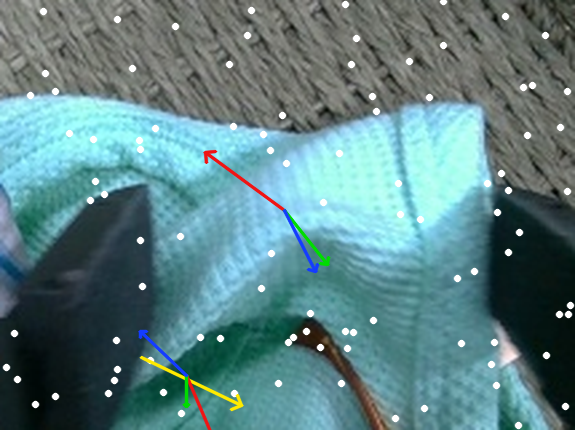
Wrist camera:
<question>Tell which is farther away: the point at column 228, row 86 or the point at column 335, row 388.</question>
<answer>The point at column 228, row 86, it's more distant.</answer>
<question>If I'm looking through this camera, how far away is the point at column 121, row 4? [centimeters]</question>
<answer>Approximately 14.9cm.</answer>
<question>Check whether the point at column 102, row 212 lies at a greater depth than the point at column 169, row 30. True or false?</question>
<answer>False</answer>
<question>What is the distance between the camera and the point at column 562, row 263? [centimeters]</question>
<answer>The point at column 562, row 263 sits about 8.0cm away.</answer>
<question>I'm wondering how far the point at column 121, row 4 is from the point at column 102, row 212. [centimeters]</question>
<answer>Approximately 8.4cm.</answer>
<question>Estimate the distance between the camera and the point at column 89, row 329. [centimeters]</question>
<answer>7.0cm or so.</answer>
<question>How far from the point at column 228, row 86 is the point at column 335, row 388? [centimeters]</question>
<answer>roughly 7.8cm</answer>
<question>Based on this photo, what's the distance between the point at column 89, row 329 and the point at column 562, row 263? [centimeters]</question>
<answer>~6.2cm</answer>
